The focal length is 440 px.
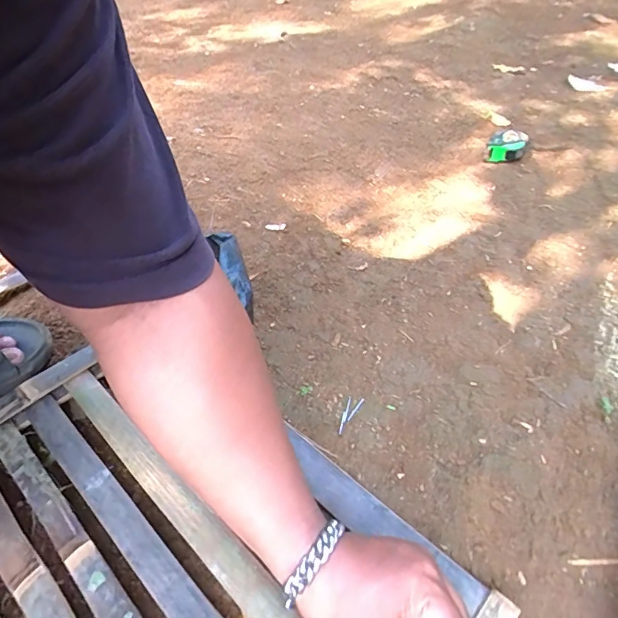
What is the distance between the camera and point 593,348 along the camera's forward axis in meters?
0.508

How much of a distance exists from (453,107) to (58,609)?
1.089 metres

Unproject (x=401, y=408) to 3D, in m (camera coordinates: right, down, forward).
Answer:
(0.098, 0.105, 0.463)

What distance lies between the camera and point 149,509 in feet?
1.277

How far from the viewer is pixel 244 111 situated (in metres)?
1.058

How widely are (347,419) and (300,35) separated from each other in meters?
1.483

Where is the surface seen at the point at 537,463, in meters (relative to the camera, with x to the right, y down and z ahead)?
(0.218, 0.147, 0.419)

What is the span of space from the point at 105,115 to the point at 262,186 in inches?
25.12

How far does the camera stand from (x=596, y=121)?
91.2 centimetres

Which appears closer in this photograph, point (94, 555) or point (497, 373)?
point (94, 555)

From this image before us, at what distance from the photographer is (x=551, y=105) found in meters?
0.989

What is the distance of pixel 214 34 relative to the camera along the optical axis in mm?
1542

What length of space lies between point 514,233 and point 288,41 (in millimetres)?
1172

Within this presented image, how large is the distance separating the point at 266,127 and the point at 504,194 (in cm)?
54.6

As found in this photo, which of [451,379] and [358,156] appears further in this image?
[358,156]

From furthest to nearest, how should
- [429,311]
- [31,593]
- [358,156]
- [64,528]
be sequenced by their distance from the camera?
[358,156] → [429,311] → [64,528] → [31,593]

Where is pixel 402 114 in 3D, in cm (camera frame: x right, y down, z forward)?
(21.8, -45.4, 102.5)

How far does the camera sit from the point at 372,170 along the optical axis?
834 mm

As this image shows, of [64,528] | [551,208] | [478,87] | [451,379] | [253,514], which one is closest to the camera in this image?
[253,514]

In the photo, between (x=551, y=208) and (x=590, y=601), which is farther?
(x=551, y=208)

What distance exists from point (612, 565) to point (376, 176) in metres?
0.657

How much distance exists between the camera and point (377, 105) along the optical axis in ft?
3.452

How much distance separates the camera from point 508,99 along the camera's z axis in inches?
40.43
